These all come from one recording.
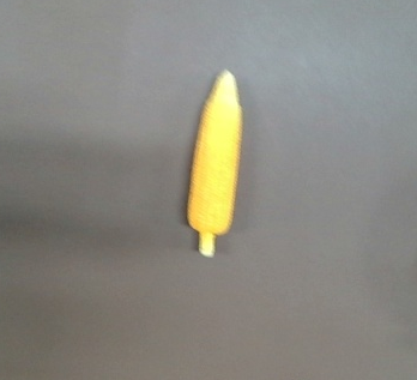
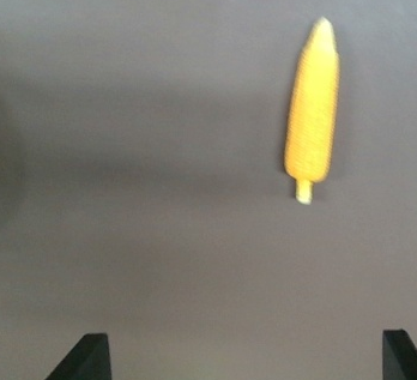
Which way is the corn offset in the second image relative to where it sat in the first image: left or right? right
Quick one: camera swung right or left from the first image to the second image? left
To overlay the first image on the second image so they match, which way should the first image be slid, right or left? right
